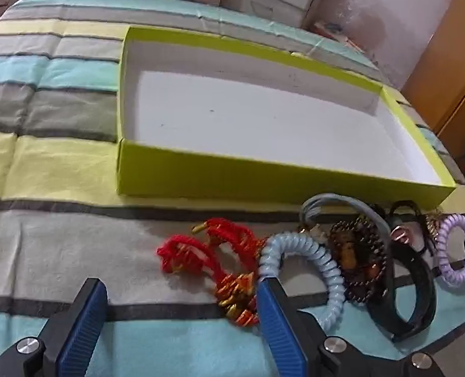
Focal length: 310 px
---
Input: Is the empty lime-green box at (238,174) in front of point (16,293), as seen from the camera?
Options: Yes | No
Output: No
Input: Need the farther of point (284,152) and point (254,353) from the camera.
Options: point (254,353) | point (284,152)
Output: point (284,152)
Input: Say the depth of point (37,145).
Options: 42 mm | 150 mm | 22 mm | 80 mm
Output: 150 mm
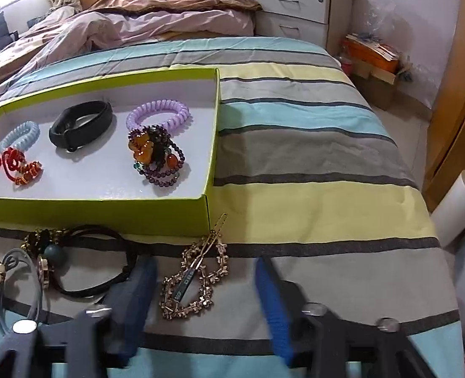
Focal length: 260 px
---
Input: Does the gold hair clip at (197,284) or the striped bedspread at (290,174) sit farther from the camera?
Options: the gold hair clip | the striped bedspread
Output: the striped bedspread
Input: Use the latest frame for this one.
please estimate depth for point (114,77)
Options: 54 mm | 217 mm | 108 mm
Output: 217 mm
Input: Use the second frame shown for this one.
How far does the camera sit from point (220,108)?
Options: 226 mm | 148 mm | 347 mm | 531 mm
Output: 226 mm
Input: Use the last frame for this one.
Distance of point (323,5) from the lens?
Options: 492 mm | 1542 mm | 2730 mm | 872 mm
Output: 872 mm
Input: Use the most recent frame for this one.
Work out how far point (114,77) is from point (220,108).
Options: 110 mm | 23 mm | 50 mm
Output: 110 mm
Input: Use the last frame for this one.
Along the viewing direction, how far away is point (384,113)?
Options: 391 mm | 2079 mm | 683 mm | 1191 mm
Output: 1191 mm
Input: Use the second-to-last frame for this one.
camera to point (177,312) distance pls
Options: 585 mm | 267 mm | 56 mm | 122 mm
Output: 122 mm
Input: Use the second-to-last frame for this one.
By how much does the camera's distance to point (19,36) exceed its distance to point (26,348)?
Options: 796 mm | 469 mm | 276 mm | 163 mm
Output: 163 mm
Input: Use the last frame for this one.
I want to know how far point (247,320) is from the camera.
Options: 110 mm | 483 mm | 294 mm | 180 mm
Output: 110 mm
